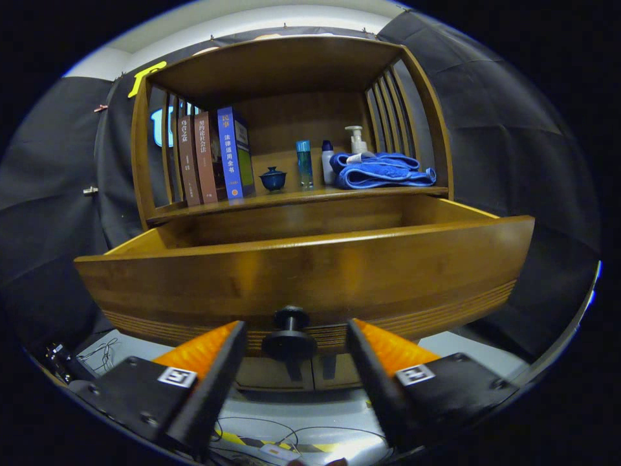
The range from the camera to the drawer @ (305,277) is 0.148 metres.
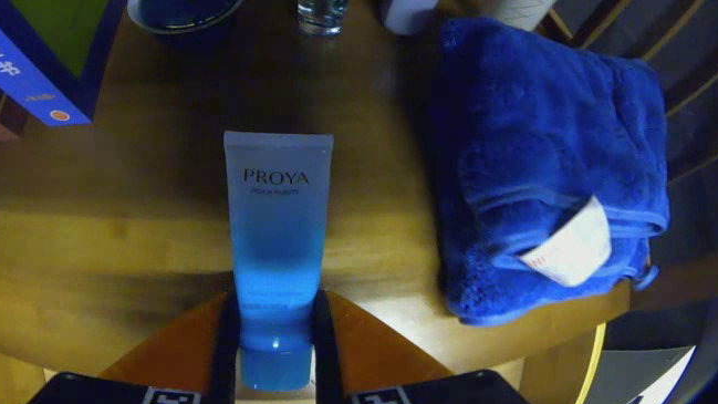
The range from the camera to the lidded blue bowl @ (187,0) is 0.155 metres.
